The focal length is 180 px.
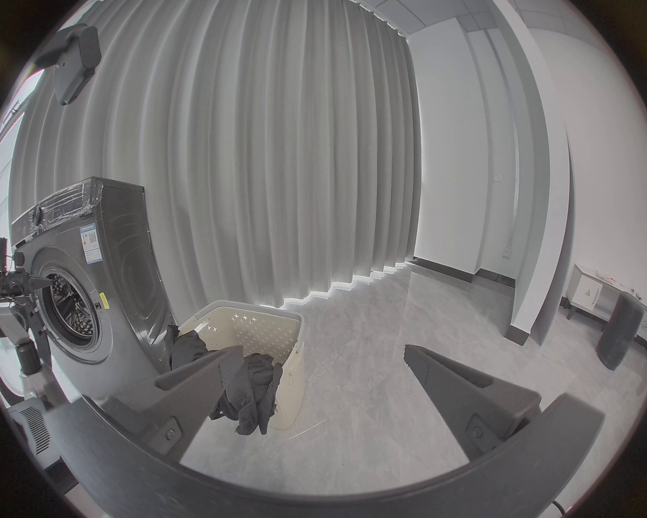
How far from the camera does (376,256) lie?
159.0 cm

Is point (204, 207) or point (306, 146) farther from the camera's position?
point (306, 146)

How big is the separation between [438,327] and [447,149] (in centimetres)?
165.9

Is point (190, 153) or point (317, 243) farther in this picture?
point (317, 243)

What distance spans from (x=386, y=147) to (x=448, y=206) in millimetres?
877

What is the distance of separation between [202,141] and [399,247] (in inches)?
74.46

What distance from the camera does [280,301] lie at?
112.8 centimetres

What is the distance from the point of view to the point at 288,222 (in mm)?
1042

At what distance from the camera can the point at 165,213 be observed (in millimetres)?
663

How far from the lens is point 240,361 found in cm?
9.5

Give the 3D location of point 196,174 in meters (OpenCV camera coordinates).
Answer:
(-0.626, -0.416, 0.694)

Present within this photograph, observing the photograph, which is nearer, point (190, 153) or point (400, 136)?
point (190, 153)

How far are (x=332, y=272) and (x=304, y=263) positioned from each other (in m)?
0.316

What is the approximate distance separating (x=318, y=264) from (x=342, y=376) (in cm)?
76.4

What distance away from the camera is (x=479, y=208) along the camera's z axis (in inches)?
49.72

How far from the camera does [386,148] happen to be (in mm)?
1277

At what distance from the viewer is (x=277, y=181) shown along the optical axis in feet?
3.031

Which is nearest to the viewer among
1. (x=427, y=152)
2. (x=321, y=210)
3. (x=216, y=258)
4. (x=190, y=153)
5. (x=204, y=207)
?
(x=190, y=153)

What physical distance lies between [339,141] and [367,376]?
1.383 m

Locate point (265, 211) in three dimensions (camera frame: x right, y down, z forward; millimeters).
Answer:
(-328, -263, 933)

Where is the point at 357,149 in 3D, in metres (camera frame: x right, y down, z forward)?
(0.244, -0.783, 1.126)

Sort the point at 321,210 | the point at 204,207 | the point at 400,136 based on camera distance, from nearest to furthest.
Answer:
the point at 204,207 < the point at 321,210 < the point at 400,136

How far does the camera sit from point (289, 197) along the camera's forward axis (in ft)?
3.292
